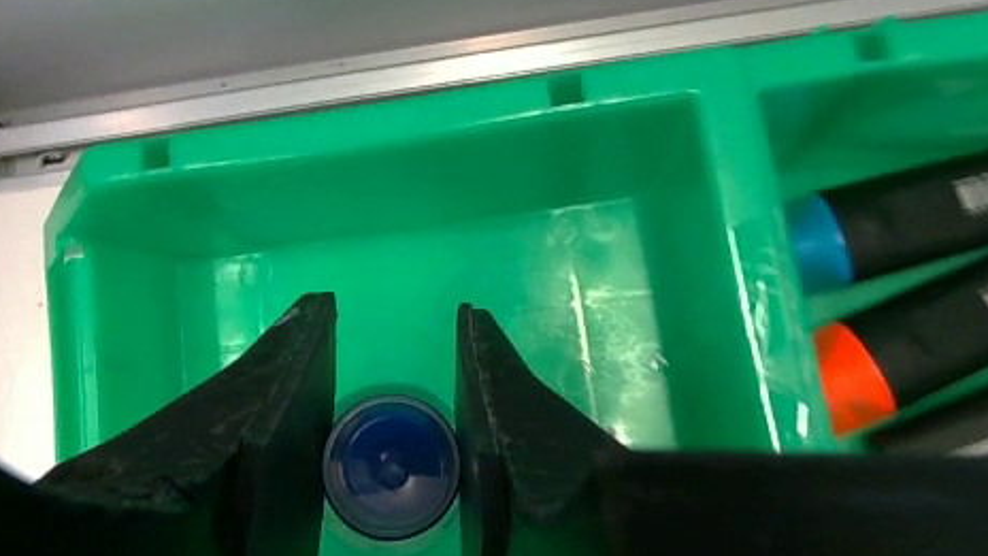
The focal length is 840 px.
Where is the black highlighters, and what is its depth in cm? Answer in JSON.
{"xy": [972, 288], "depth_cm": 21.7}
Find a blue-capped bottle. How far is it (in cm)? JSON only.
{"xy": [392, 467], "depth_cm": 13.5}
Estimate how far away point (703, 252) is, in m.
0.17
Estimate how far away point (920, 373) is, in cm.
21.3
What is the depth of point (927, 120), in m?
0.20
